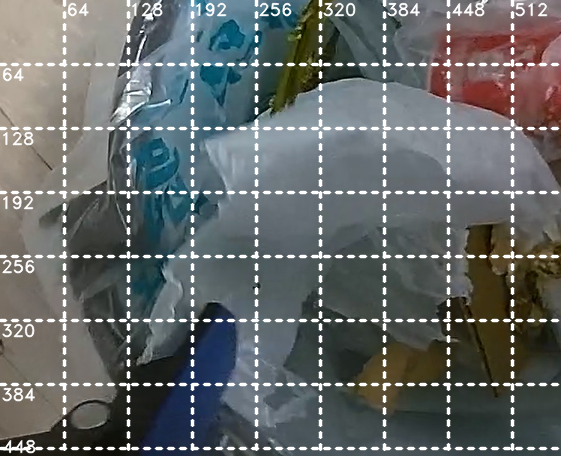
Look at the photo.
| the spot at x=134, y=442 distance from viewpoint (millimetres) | 72 |
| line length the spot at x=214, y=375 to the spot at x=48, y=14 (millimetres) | 455 |
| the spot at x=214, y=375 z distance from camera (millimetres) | 97 |
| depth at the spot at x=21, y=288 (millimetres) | 422 |
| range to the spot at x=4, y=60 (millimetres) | 433 |
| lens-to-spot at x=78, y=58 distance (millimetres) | 430 |
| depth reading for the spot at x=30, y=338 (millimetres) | 420 |
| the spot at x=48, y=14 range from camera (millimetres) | 434 |
